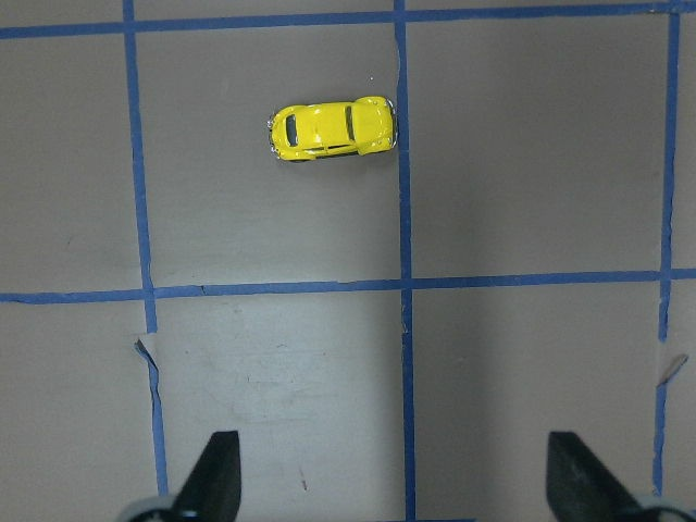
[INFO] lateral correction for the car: 5.2 cm left.
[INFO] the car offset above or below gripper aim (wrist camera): 13.5 cm up.
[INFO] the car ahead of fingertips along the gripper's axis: 27.7 cm.
